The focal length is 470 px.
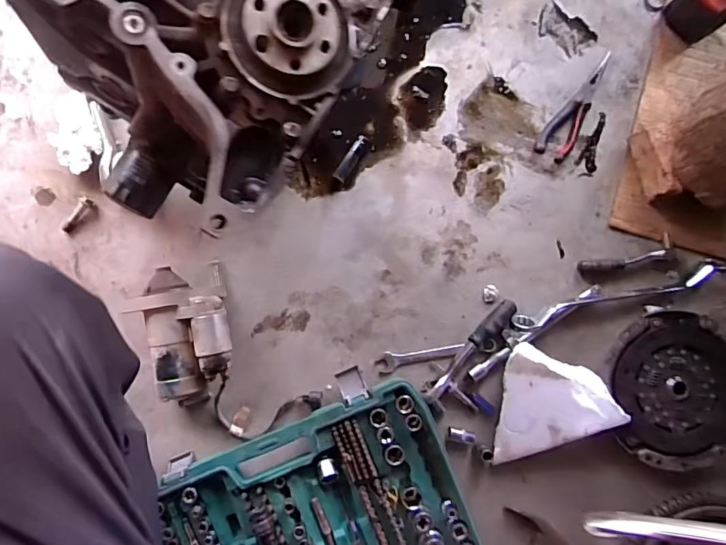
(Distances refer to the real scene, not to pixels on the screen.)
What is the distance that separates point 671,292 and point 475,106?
1.433ft

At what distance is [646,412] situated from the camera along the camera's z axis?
75.8cm

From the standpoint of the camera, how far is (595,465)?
78.2 cm

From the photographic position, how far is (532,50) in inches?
31.23

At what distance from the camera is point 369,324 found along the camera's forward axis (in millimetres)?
746

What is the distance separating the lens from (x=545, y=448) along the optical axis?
0.726 metres

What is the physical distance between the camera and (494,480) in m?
0.763

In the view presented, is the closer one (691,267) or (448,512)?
(448,512)

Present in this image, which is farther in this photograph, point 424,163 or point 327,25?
point 424,163

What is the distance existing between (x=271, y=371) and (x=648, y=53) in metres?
0.790

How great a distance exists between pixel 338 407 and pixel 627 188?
1.879ft

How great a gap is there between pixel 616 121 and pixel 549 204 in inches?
6.78

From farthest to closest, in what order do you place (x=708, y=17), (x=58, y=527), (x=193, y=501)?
(x=708, y=17)
(x=193, y=501)
(x=58, y=527)

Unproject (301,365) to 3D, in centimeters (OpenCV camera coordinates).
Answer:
(-9.8, 14.5, 73.3)

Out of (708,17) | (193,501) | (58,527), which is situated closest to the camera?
(58,527)

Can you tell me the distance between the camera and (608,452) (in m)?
0.772

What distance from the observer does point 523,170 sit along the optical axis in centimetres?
77.5

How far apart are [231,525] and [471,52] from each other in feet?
2.701

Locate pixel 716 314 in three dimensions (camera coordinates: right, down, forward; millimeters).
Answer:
(568, 68, 811)

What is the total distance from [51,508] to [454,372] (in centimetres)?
56.3

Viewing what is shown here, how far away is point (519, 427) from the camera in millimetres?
729

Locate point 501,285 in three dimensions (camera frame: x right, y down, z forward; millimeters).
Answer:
(218, 20, 771)

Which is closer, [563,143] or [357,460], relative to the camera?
[357,460]
